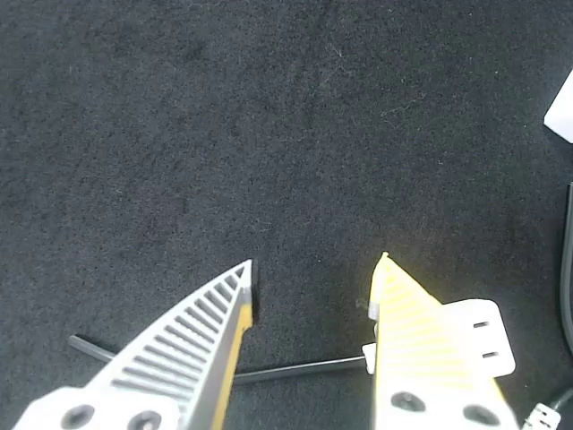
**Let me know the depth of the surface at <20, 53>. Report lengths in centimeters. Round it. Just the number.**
20

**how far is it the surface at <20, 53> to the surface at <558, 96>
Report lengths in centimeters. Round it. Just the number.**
27

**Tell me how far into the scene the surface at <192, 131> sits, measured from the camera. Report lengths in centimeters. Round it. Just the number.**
20

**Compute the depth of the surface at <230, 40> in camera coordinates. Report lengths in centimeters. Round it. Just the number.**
21

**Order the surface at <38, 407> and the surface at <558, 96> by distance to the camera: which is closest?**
surface at <38, 407>

